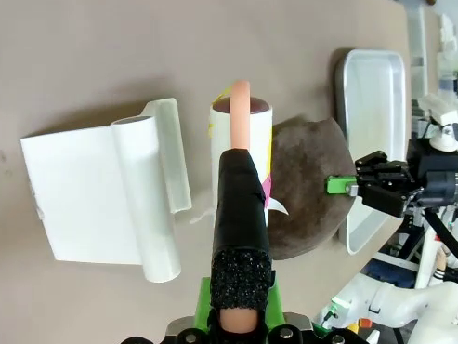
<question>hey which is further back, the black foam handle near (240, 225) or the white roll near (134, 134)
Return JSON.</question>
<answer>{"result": "white roll"}</answer>
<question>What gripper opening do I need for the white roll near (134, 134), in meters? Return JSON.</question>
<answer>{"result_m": 0.024}</answer>
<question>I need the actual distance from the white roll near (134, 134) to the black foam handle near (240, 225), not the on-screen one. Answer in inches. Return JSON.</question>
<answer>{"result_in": 3.8}</answer>
